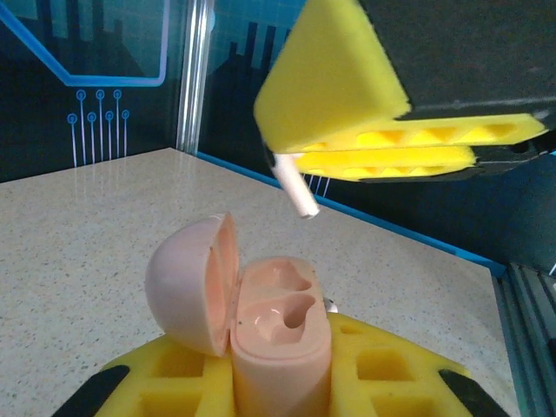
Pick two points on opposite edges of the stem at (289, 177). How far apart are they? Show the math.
Actual span ≈ 1.9 cm
Edge pixels: (279, 155), (309, 217)
Apparent span = √((309 − 279)² + (217 − 155)²) = 69 px
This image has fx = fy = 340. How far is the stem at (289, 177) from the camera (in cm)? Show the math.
Distance from the camera = focal length × actual span ÷ apparent span = 340 × 1.9 ÷ 69 = 9.4 cm
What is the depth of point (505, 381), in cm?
34.3
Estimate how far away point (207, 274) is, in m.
0.06
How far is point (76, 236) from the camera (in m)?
0.42
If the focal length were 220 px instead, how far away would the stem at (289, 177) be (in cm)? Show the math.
Distance from the camera = focal length × actual span ÷ apparent span = 220 × 1.9 ÷ 69 = 6.1 cm
